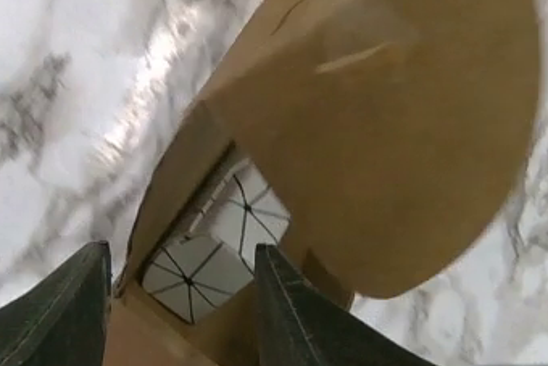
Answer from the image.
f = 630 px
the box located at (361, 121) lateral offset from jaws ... Right by 1.4 in.
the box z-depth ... 4.7 in.
